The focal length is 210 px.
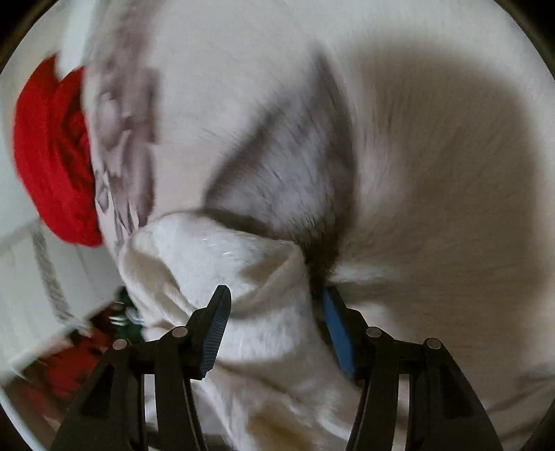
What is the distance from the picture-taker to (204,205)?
163 millimetres

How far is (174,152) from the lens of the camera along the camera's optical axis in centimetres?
16.2

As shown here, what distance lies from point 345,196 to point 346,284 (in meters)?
0.05

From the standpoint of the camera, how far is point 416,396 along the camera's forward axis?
46mm

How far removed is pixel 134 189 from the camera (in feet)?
0.87

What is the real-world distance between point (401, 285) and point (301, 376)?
0.272 feet

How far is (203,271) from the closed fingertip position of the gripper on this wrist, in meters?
0.06

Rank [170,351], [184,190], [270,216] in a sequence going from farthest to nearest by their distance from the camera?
[184,190]
[270,216]
[170,351]

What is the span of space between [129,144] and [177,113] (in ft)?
0.49

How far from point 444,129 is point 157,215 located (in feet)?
0.91

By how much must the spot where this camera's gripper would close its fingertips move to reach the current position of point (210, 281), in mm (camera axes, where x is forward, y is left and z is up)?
(18, 49, 4)

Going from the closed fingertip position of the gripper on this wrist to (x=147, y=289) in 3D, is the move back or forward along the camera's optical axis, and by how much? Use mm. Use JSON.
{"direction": "forward", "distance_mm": 54}

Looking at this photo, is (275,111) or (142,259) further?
(142,259)

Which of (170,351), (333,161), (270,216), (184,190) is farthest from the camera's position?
(184,190)

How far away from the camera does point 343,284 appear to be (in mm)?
116

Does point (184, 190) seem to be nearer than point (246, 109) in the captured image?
No

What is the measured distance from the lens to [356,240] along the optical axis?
0.331 ft

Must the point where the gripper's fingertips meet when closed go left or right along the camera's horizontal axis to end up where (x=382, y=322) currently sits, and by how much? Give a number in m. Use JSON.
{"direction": "right", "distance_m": 0.061}

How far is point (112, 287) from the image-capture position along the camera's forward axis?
1.22 meters

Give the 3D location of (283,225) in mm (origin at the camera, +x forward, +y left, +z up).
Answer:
(124, -4, 6)

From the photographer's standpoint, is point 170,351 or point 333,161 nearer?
point 170,351

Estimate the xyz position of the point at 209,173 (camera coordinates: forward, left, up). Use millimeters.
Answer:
(144, 48, 45)

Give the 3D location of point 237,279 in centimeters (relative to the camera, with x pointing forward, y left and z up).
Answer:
(12.9, 2.5, -2.6)

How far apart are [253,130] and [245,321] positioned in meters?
0.11

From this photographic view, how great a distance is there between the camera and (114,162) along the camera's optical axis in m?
0.30

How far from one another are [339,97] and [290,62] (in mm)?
32

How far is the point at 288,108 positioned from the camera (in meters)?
0.09
